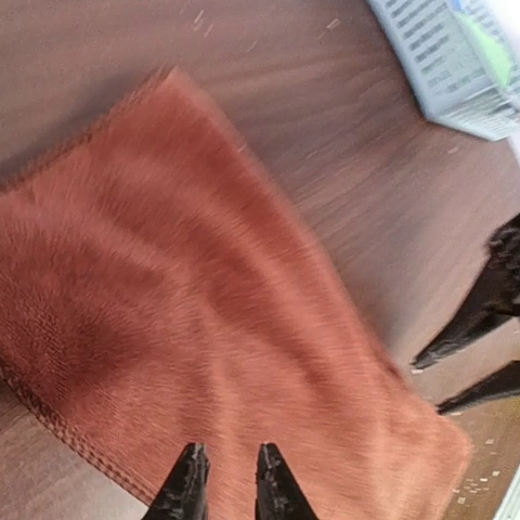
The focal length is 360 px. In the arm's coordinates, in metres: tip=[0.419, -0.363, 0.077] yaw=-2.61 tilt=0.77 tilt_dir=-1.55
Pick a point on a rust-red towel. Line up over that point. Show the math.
Rust-red towel: at (151, 297)
Spot straight below the gripper: (175, 426)
Error right in the image ≈ -0.012 m
Error up in the image ≈ 0.052 m
Image right, in the arm's axes = (cos(yaw), sin(yaw)) = (cos(-2.61), sin(-2.61)) = (-0.862, -0.507)
Image up, in the arm's axes = (-sin(yaw), cos(yaw)) = (0.507, -0.862)
Move = error right × image right + error up × image up = -0.012 × (-0.862, -0.507) + 0.052 × (0.507, -0.862) = (0.037, -0.039) m
Goal = tip + move = (0.419, -0.363) + (0.037, -0.039) = (0.456, -0.402) m
Distance to move = √(0.037² + (-0.039)²) = 0.054 m
Lined up before moving (within 0.02 m)? 0.054 ≥ 0.02, so no
